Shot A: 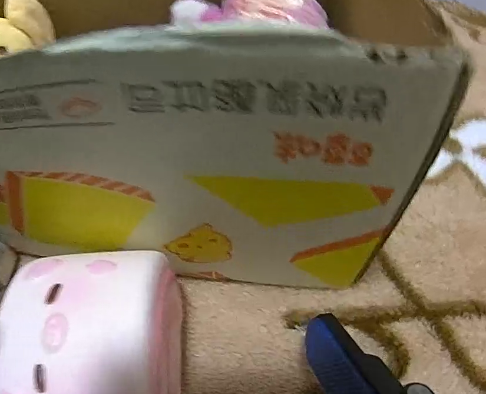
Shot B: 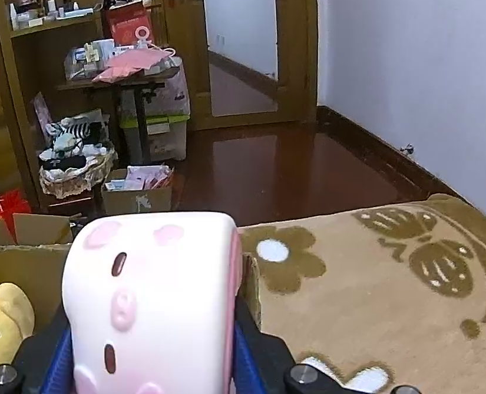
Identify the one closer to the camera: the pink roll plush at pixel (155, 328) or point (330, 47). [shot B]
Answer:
pink roll plush at pixel (155, 328)
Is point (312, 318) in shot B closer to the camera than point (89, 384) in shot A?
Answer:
No.
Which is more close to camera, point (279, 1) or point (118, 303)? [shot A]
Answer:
point (118, 303)
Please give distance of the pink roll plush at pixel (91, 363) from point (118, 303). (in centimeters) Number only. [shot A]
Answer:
1.8
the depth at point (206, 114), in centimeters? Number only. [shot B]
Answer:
194.6
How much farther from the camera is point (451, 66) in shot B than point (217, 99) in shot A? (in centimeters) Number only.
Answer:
109.4
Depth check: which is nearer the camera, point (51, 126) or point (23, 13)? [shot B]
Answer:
point (23, 13)
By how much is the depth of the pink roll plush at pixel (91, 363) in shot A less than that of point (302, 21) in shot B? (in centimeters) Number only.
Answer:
178.2
